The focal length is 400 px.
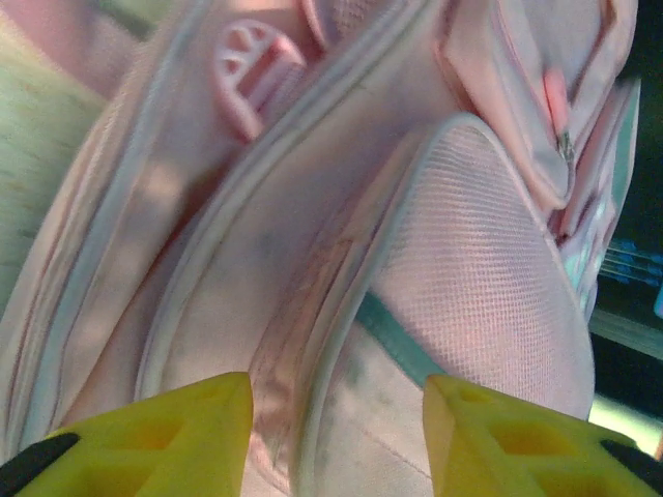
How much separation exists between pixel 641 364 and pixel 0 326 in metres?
0.96

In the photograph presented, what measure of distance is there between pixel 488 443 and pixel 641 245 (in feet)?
2.21

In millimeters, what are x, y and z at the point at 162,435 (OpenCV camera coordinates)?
(-30, 33, 71)

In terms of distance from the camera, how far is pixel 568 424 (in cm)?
6.7

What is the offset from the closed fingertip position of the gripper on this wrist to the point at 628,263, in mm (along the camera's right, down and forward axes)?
(470, -10, 540)

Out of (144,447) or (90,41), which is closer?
(144,447)

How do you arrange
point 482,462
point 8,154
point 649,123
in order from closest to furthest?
1. point 482,462
2. point 8,154
3. point 649,123

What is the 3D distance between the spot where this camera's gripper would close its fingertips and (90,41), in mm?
134

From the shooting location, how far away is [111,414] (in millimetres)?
70

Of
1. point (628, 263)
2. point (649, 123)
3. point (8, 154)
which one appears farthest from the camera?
point (628, 263)

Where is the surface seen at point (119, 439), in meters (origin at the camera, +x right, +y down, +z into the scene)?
(-0.034, 0.031, 0.065)

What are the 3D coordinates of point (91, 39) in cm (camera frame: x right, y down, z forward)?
(-7.8, -6.8, 13.0)

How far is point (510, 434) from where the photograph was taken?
0.229ft

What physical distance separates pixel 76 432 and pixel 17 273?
98 millimetres

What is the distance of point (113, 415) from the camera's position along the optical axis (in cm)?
6.9

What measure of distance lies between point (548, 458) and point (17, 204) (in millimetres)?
158

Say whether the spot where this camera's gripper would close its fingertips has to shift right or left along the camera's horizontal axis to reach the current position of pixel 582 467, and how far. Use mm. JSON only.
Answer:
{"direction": "right", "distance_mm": 34}

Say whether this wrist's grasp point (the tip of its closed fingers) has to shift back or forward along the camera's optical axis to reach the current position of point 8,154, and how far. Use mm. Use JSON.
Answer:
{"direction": "forward", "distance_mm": 31}

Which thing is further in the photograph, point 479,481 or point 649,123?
point 649,123

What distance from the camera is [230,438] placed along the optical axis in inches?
3.07

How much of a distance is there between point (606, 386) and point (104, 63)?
0.94 meters

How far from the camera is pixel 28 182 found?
0.424 ft

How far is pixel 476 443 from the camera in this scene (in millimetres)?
62

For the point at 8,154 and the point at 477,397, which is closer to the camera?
the point at 477,397

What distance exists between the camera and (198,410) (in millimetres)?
72

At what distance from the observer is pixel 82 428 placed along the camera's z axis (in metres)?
0.07

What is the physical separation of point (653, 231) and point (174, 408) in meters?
0.66
